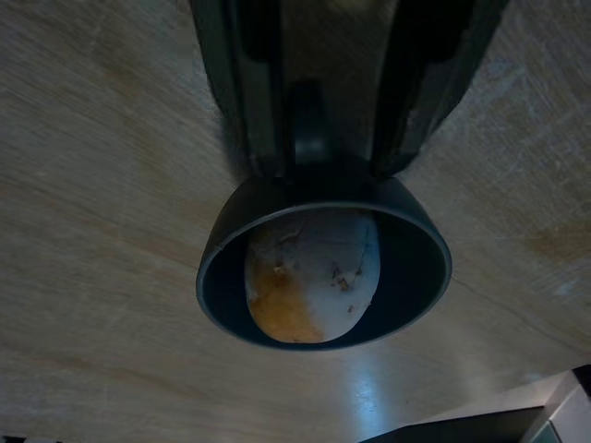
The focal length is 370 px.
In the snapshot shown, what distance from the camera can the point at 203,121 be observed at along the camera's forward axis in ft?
0.470

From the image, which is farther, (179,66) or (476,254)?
(476,254)

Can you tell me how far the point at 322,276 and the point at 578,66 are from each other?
122 millimetres

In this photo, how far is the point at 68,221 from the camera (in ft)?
0.596

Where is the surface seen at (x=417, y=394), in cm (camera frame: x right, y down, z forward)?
(13.9, 18.9, 41.5)

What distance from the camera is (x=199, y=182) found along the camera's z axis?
0.166 metres

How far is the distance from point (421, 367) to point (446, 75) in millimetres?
342

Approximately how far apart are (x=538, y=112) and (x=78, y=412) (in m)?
0.507

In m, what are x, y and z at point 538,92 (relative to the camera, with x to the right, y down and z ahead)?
(0.094, -0.054, 0.139)

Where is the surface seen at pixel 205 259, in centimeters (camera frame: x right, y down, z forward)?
(-2.7, 0.9, 10.8)

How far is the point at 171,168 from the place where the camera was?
0.525ft

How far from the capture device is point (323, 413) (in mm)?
451

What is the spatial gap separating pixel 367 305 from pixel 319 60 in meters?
0.088

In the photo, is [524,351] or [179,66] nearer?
[179,66]

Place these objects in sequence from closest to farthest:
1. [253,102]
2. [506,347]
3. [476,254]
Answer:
[253,102] < [476,254] < [506,347]

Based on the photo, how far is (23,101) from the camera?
0.133m

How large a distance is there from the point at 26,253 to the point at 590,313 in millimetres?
392

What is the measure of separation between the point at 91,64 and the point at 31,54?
0.063ft

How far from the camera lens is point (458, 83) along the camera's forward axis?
0.068 metres

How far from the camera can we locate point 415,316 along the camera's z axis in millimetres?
140

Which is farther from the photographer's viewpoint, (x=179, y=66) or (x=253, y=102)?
(x=179, y=66)

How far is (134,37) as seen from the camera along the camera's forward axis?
11.9 centimetres

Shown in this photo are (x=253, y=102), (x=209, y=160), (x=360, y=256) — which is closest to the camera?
(x=253, y=102)
